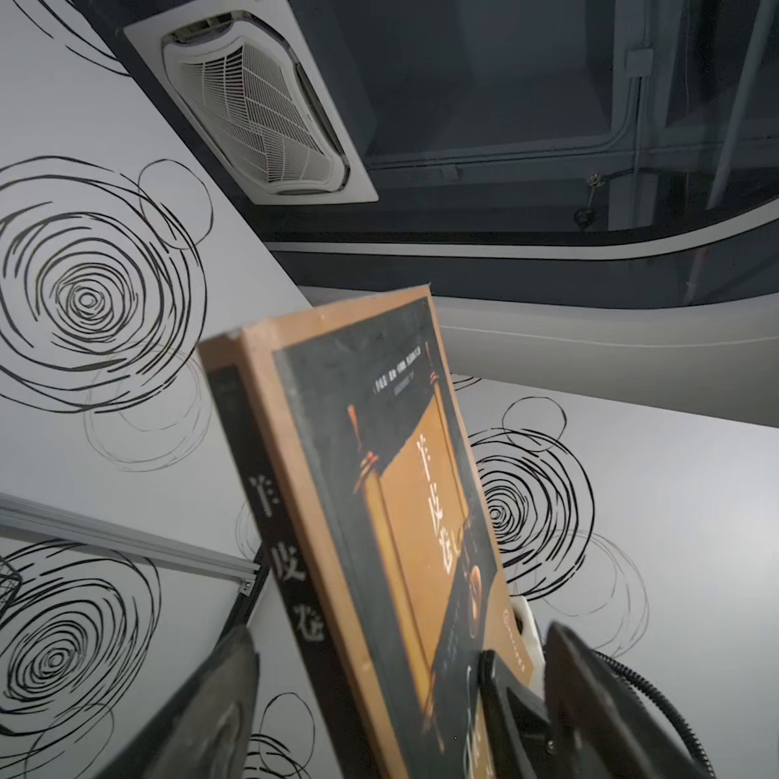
Relative to the gripper's current aim, how far over and up or down is the book at x=331, y=380? [cm] Answer: 1.6 left, 4.5 up
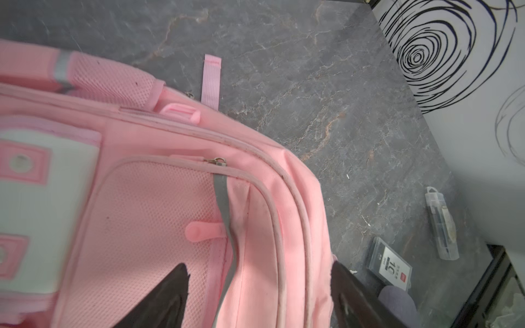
Relative to the gripper's current aim, how far over and up or down is the metal zip slider at x=216, y=161? [cm] Answer: 4.0 left, 1.6 up
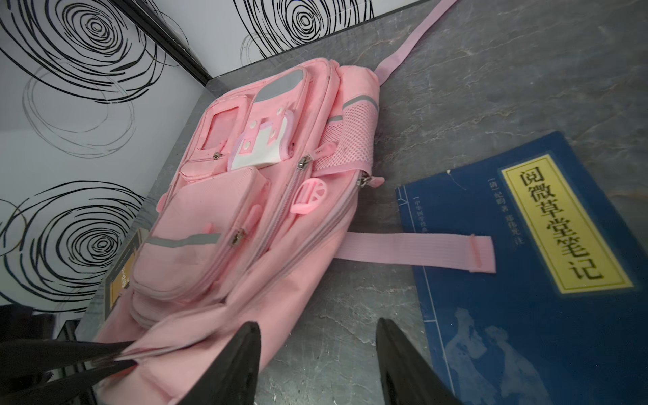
Relative to the gripper's current aim, how far over and up or down is the blue book at x=536, y=332? [cm] Answer: 14.4 right, 4.9 down
